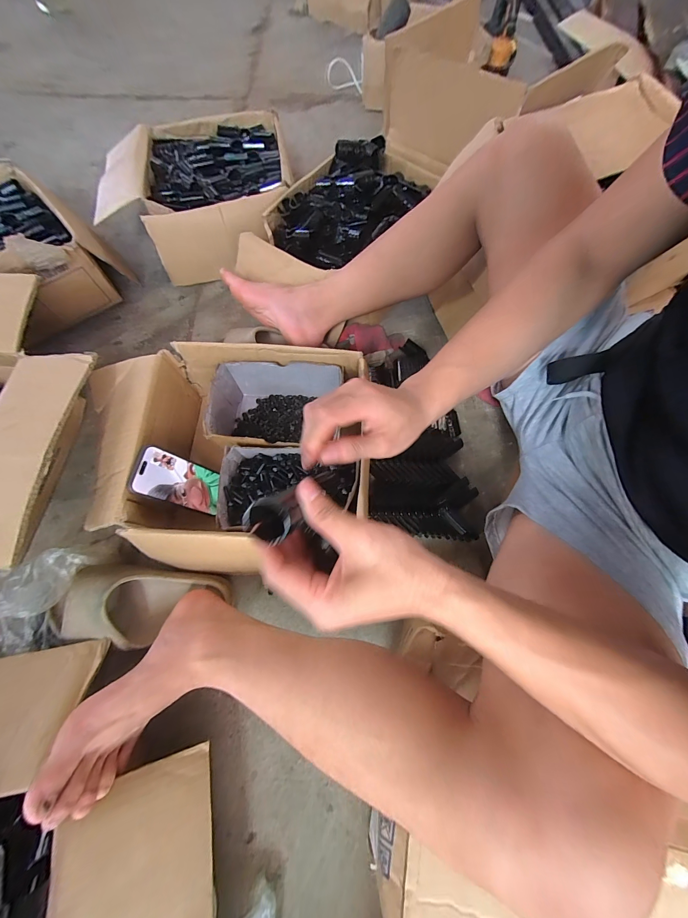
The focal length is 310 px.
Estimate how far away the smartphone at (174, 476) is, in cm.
46.1
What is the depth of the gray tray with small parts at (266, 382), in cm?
52.7
